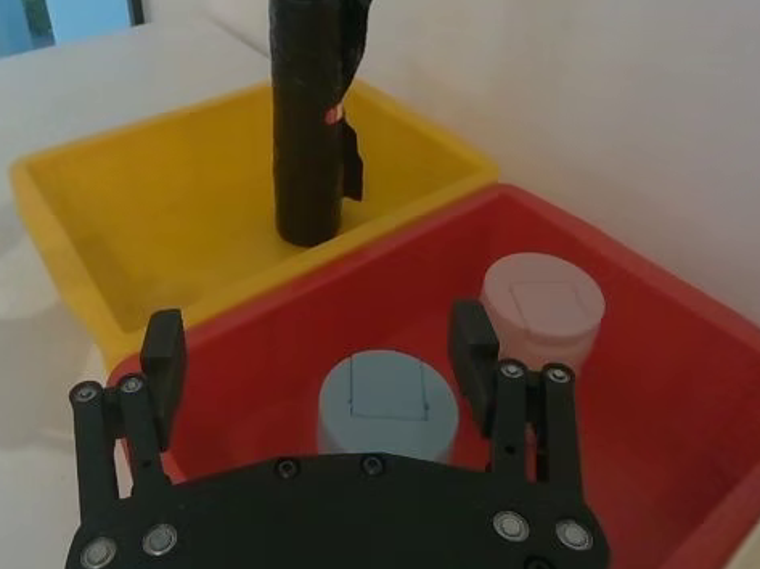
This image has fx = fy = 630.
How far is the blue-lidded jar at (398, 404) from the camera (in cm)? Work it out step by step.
True size ≈ 4.8 cm
Edges: (320, 398), (458, 409)
Size in the image = √((458 - 320)² + (409 - 398)²) = 138 px
Depth = focal length × true size / size in the image = 630 × 4.8 / 138 = 21.9 cm
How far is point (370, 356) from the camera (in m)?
0.236
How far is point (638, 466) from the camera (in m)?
0.279
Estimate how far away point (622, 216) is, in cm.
36.3
